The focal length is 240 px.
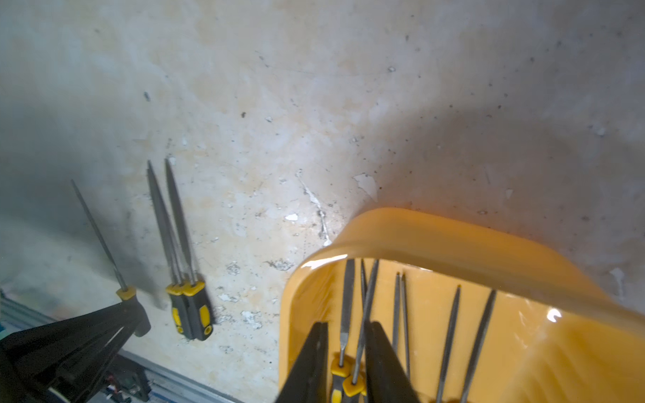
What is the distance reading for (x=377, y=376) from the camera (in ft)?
0.20

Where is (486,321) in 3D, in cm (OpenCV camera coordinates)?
(11.0, 7.5, 15.1)

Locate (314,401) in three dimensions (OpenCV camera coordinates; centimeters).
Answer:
(-0.2, 5.5, 7.1)

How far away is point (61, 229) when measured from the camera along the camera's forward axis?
310 mm

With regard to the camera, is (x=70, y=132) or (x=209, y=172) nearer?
(x=209, y=172)

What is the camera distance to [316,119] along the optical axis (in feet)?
0.49

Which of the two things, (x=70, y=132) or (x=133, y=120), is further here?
(x=70, y=132)

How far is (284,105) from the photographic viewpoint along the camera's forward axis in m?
0.15

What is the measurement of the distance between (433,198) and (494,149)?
1.55 inches

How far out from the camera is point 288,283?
111 mm

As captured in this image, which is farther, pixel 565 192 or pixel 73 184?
pixel 73 184

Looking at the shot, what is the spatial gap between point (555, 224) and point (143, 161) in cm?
30.0

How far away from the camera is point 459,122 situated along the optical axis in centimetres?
12.1

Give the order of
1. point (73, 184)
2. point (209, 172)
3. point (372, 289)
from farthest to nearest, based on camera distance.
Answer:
1. point (73, 184)
2. point (209, 172)
3. point (372, 289)

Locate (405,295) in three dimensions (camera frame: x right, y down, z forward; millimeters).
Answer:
(60, 62, 165)

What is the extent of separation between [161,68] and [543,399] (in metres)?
0.33

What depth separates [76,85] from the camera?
0.695 feet

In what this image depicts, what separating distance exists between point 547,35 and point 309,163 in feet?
0.43

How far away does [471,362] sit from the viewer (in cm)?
16.5

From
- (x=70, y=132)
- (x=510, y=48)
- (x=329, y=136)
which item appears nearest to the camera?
(x=510, y=48)

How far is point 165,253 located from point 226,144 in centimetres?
14.8

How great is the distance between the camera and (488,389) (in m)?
0.17

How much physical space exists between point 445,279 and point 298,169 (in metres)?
0.12
